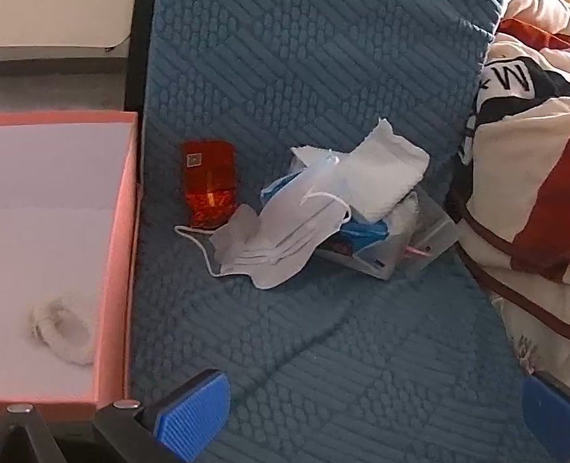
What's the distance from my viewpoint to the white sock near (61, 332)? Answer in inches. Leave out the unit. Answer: 14.5
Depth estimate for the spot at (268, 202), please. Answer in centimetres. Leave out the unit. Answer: 49.0
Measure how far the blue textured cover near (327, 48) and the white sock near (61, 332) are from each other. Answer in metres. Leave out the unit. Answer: 0.354
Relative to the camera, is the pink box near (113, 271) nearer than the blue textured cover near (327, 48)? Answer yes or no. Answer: Yes
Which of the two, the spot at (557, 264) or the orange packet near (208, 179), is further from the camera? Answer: orange packet near (208, 179)
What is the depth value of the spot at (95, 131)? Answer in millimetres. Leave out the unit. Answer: 465
